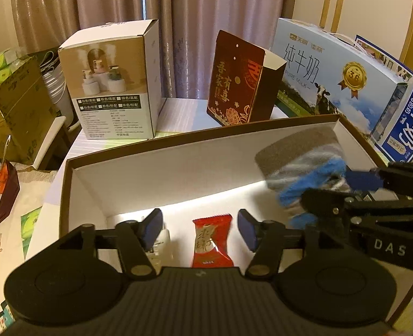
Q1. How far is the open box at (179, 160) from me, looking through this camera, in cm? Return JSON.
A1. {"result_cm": 18.9}

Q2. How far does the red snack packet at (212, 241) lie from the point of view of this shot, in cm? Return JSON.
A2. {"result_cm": 22.0}

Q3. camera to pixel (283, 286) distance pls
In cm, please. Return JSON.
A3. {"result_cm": 5.1}

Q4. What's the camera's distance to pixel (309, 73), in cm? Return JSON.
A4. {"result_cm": 30.0}

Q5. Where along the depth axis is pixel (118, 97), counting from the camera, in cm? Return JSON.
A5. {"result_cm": 24.0}

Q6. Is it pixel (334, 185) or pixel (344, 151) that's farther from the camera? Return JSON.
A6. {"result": "pixel (344, 151)"}

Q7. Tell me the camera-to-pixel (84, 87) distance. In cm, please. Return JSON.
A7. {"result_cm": 21.5}

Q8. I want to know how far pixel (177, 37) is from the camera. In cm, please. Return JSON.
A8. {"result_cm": 83.8}

